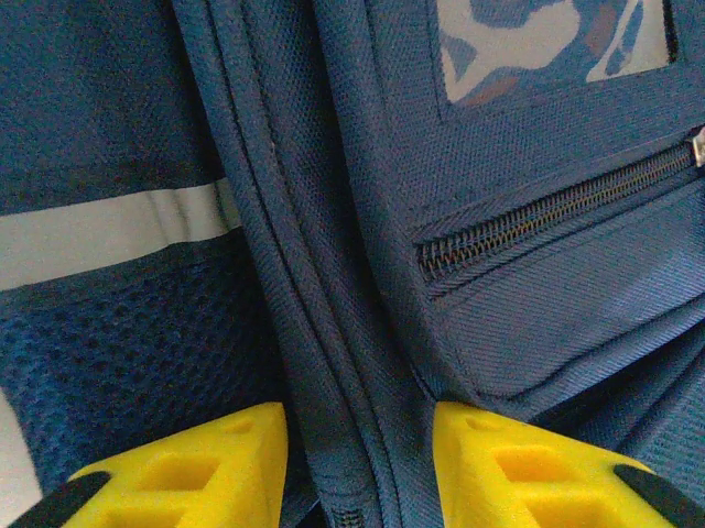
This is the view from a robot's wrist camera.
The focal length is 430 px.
Can you tell how far point <424, 201> is from the camera? Measure in m.
Answer: about 0.086 m
Tell me how far into the scene point <501, 330> sits, measured from the camera. Measure in m.
Answer: about 0.098 m
What's the depth to point <310, 107>? Measure in m.
Answer: about 0.076 m
Camera-to-point <543, 354> range? Measure in m.
Answer: about 0.106 m
How distant is point <424, 201> from point <610, 473>? Measure in m.
Answer: about 0.054 m
